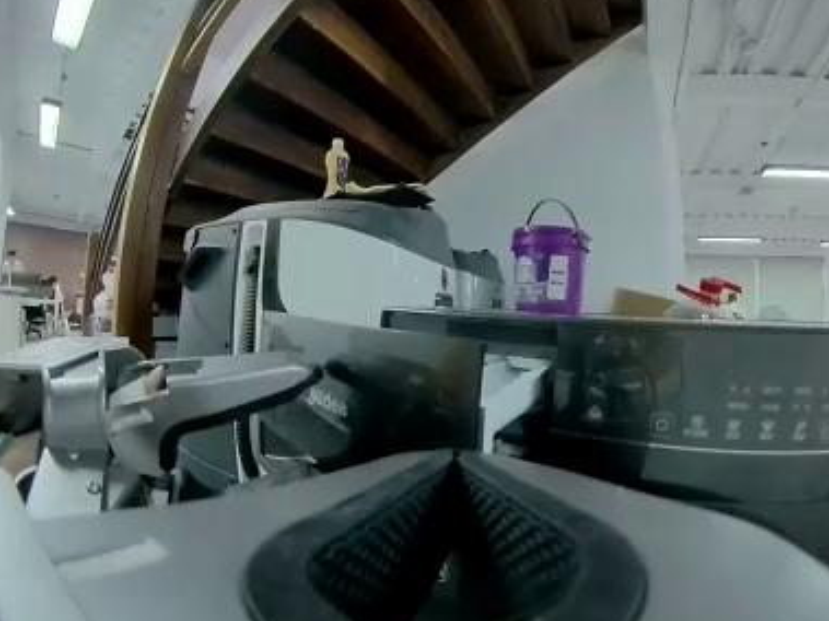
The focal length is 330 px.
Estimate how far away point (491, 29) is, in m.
1.26
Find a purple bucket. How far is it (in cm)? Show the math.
Position in the image: (552, 254)
Opposite edges: (515, 256), (587, 256)
Size in the image = 587 − 515 = 72 px
Real size ≈ 14.5 cm
Distance = focal length × real size ÷ size in the image = 330 × 14.5 ÷ 72 = 66.5 cm
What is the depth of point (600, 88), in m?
1.60
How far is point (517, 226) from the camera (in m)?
1.77
